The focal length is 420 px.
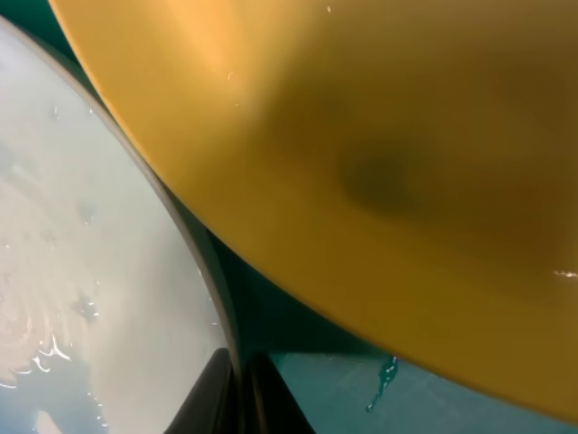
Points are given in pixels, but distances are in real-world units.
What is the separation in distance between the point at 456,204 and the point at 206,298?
2.29 inches

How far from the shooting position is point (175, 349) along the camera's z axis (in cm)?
10.8

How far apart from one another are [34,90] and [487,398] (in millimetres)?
124

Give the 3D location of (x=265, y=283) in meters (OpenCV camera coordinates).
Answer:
(-0.006, 0.016, 0.098)

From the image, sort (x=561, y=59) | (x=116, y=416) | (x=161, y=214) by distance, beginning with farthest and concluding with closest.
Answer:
1. (x=116, y=416)
2. (x=161, y=214)
3. (x=561, y=59)

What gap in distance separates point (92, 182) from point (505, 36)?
9.0 cm

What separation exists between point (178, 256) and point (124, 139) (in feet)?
0.097

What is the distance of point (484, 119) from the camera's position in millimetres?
79

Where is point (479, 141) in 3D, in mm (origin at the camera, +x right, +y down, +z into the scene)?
(34, -14, 80)

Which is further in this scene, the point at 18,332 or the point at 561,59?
the point at 18,332

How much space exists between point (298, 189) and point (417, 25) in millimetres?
37

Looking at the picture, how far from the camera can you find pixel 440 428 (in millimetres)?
99

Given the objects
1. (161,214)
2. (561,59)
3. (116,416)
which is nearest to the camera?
(561,59)

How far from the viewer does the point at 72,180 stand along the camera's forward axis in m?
0.099

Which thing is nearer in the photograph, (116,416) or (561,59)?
(561,59)

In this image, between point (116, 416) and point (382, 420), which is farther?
point (116, 416)

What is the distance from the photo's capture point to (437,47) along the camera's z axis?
77 mm

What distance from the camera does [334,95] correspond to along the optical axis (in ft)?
0.273

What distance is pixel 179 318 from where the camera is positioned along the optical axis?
0.104 metres

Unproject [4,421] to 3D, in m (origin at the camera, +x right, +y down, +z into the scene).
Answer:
(-0.102, 0.074, 0.137)

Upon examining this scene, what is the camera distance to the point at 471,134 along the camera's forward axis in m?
0.080

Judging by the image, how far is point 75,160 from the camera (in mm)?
96

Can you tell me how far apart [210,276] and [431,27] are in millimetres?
66
